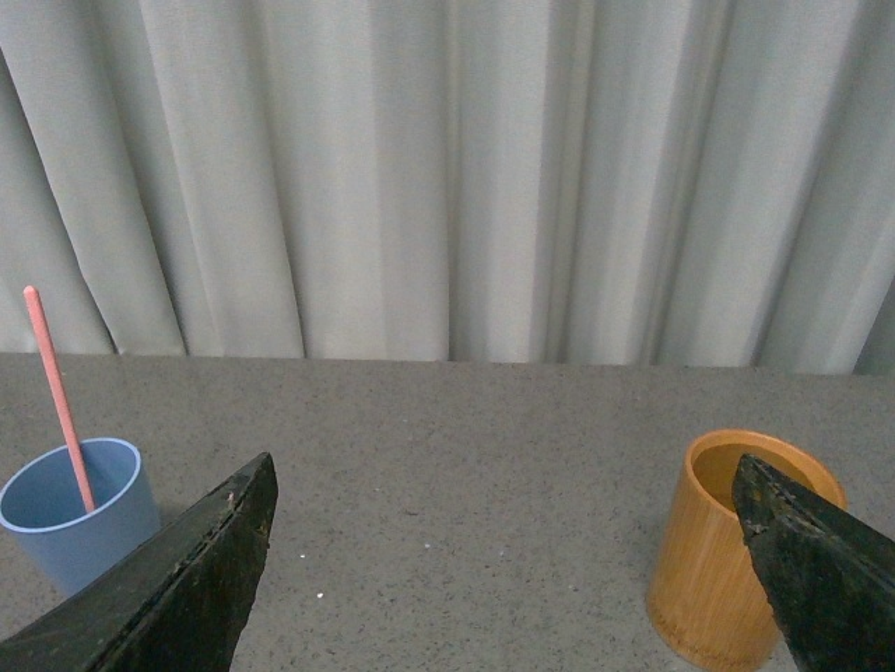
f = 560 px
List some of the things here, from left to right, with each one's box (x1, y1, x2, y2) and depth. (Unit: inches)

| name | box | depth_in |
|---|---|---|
| blue cup | [0, 438, 161, 596] | 14.0 |
| gray curtain | [0, 0, 895, 372] | 23.2 |
| orange cup | [647, 430, 846, 672] | 12.5 |

